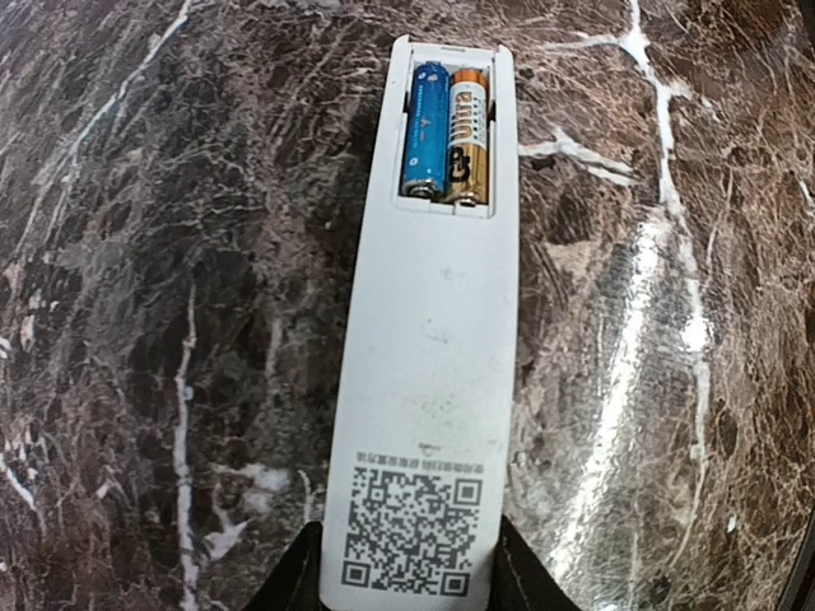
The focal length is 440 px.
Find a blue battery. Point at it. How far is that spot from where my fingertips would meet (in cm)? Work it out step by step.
Where the fingertips would meet: at (407, 538), depth ≈ 9.2 cm
Blue battery: at (423, 177), depth ≈ 9.7 cm
Ahead = object depth - fingertip depth = 9.7 - 9.2 = 0.5 cm
Right of the fingertips ≈ 0.4 cm
Down from the fingertips ≈ -8.4 cm
Total distance = √(ahead² + right² + down²) = √(0.5² + 0.4² + (-8.4)²) = 8.4 cm
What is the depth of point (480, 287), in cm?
8.9
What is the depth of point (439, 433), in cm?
8.1
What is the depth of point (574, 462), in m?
0.12
